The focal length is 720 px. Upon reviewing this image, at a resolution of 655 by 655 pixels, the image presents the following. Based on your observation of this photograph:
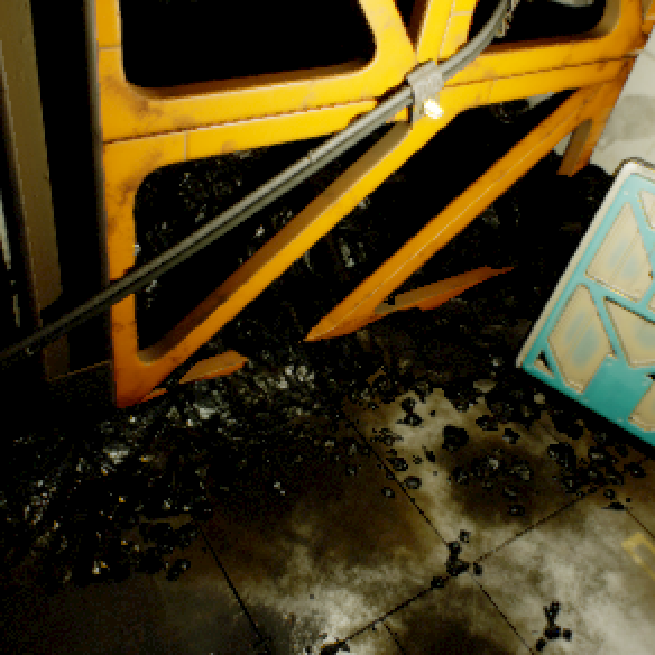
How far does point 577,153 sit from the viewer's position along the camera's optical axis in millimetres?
6625

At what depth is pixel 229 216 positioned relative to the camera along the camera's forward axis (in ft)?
14.8

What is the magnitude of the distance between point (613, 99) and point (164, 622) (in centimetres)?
550

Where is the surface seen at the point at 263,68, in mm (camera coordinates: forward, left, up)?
(6035, 550, 2196)

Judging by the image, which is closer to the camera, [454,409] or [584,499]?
[584,499]

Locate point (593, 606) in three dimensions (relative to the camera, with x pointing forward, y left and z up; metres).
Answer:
(5.04, -1.83, -1.93)

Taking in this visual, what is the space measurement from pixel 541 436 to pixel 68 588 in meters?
3.85

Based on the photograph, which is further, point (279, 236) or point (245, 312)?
point (245, 312)

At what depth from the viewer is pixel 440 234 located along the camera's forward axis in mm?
6171

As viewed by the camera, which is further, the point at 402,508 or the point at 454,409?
the point at 454,409

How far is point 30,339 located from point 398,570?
287 centimetres

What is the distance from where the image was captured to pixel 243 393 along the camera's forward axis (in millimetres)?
5805

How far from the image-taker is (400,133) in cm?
513

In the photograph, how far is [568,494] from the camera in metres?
5.70

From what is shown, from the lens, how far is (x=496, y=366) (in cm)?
656

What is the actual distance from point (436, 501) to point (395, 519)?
1.23 ft

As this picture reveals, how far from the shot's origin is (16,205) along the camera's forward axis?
12.1 feet

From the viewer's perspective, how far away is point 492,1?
7170mm

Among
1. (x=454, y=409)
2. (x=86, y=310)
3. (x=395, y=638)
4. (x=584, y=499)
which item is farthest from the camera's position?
(x=454, y=409)

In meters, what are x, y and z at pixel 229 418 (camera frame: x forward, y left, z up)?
(5.59, 0.77, -0.70)

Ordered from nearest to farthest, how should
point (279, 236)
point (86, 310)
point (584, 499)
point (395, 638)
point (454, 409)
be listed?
point (86, 310) < point (395, 638) < point (279, 236) < point (584, 499) < point (454, 409)

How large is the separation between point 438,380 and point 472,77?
8.36ft

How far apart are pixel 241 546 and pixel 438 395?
223 centimetres
